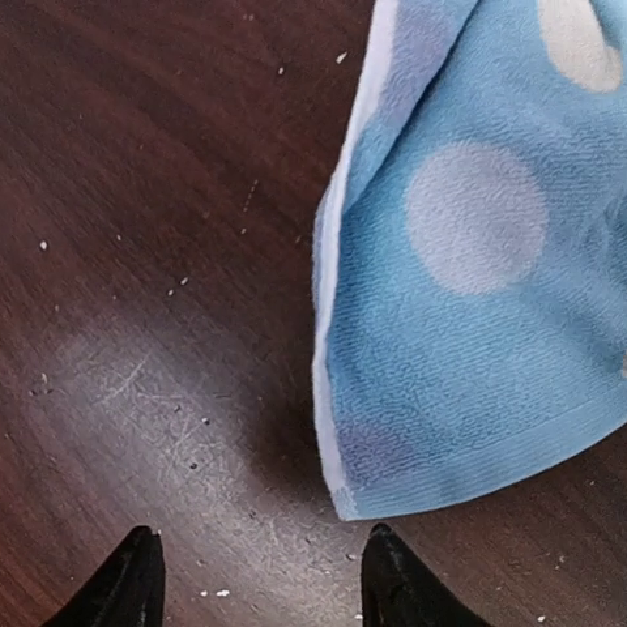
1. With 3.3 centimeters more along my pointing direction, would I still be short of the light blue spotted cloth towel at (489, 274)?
yes
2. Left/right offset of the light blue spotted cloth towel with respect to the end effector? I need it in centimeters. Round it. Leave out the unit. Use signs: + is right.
7
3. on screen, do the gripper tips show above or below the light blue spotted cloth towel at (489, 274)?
below
